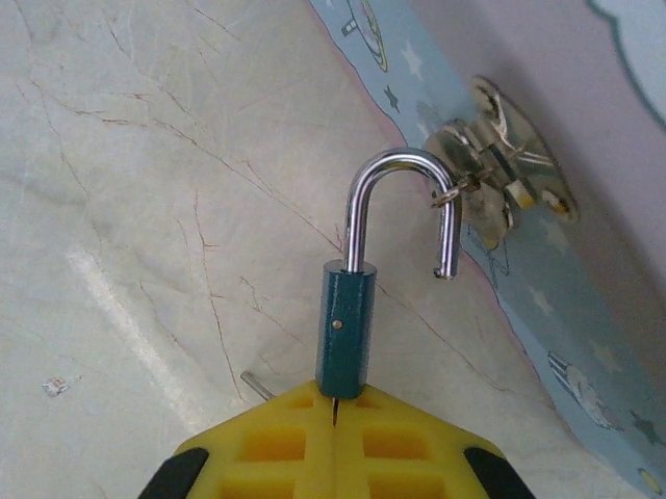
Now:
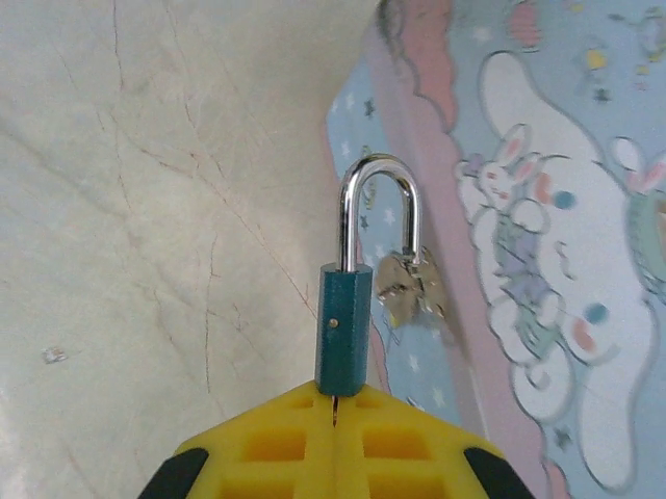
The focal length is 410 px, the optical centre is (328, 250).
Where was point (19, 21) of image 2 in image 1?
out of view
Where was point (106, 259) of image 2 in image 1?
[77, 260]
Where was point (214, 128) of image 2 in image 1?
[155, 49]
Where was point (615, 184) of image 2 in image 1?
out of view
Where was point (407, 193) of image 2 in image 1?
moved
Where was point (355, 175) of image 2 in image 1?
moved
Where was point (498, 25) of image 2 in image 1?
out of view
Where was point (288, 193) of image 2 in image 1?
[277, 104]
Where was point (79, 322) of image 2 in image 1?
[70, 343]
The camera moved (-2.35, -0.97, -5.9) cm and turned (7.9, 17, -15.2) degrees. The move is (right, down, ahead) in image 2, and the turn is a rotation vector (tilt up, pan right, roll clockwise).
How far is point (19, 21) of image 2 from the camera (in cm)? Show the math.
Same point in image 1: out of view, so can't triangulate
Depth ≈ 15.7 cm
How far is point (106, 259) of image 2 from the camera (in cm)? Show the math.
Same point in image 1: (77, 260)
Lens distortion: small
Without the rotation = (77, 260) rotated by (-7.9, -17, 15.2) degrees = (-134, 223)
Parallax in x = -134 - 106 = -240 px
Pixels from centre = -134 - 328 = -462 px
Depth = (focal length · move right - pixels from centre · move ahead) / parallax = (410 · (-2.35) - (-462) · (-5.9)) / (-240) = (-963.5 - 2725.8) / (-240) = -3689.3 / (-240) = 15.4 cm
